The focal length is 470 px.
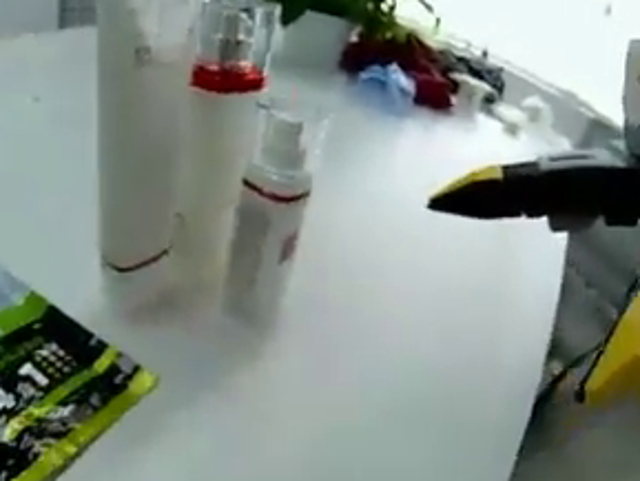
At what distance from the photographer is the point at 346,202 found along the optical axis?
431 mm

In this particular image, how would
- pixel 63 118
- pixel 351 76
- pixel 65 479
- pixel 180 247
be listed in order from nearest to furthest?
1. pixel 65 479
2. pixel 180 247
3. pixel 63 118
4. pixel 351 76

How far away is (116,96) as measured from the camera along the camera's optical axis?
0.17 m

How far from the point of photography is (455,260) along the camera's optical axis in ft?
1.33

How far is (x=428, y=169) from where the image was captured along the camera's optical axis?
59.4cm

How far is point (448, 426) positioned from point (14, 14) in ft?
9.65

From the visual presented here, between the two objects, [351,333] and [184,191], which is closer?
[184,191]

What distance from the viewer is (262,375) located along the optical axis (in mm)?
231

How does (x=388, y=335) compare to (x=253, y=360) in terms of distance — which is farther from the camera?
(x=388, y=335)

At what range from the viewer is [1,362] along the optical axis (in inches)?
7.15

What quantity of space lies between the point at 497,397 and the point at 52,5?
306.8cm

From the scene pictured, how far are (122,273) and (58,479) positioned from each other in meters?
0.11

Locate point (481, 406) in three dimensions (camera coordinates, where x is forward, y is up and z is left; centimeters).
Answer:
(26.2, -9.4, -10.2)

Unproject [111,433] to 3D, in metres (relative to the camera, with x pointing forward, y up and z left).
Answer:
(0.176, -0.081, 0.089)

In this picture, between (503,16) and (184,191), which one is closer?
(184,191)

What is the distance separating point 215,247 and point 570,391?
9.95 inches

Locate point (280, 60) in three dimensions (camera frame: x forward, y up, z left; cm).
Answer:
(96.7, 39.2, 6.8)

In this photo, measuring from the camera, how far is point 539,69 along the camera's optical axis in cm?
196.2

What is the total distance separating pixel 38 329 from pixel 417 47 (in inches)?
38.98

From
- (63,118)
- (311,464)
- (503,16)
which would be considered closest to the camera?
(311,464)

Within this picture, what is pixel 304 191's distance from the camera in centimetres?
22.6

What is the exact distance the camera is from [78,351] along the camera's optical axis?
0.670ft

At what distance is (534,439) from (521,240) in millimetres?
293
